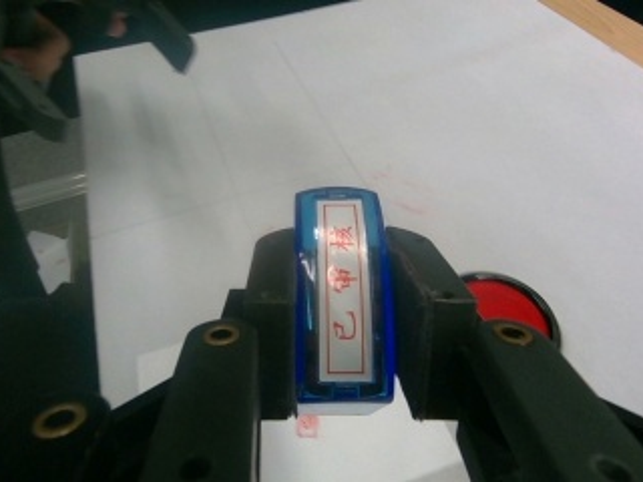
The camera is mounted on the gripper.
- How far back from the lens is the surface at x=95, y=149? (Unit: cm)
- 35 centimetres
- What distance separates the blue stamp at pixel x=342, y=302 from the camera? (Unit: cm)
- 9 centimetres
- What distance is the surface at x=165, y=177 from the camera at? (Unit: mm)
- 332 millimetres
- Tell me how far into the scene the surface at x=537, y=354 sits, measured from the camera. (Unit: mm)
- 67 millimetres
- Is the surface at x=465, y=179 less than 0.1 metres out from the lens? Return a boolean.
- False
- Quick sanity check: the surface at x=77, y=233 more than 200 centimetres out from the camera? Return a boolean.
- False
